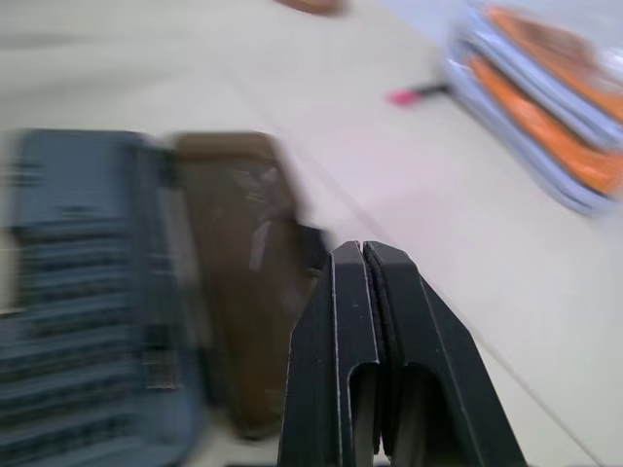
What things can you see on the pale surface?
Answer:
A blue-grey ridged case with a brown see-through panel, a stack of orange and pale blue items, a small pink and black object, and part of a brown object.
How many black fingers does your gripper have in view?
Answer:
There are two black gripper fingers in view.
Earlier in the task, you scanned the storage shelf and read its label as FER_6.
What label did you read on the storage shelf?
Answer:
The storage shelf's label was FER_6.
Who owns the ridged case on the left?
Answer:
I can't tell from the photo.
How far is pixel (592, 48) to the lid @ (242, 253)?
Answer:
40.7 cm
